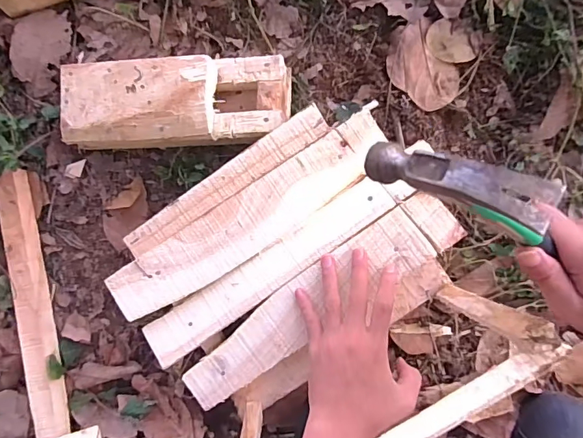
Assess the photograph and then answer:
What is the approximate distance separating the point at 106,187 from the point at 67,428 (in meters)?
0.304

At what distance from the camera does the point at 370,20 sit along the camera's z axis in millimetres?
526

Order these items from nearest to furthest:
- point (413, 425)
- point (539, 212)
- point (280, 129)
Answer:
point (539, 212), point (413, 425), point (280, 129)

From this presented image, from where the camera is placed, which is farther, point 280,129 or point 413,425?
point 280,129

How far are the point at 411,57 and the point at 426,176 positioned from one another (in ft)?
1.112

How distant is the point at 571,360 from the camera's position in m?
0.507

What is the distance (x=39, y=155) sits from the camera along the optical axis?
575mm

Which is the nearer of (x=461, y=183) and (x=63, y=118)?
(x=461, y=183)

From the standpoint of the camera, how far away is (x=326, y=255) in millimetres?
487

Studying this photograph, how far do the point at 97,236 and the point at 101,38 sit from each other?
0.257m

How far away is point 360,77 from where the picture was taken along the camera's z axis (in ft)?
1.764

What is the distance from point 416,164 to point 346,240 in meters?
0.255

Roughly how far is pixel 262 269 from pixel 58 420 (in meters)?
0.318

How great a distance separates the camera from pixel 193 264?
1.648 feet

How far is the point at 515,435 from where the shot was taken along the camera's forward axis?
495mm

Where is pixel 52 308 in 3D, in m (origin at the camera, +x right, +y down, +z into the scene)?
(-0.309, 0.115, 0.571)

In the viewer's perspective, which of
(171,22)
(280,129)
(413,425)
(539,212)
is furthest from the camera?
(171,22)

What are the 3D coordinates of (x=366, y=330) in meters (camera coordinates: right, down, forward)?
(0.074, 0.111, 0.448)

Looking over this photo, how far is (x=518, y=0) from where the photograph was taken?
48.6cm

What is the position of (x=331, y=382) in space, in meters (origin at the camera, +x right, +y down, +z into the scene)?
(0.038, 0.155, 0.427)

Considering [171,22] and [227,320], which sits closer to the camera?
[227,320]

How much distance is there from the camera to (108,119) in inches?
20.04

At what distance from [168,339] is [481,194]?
1.346 feet
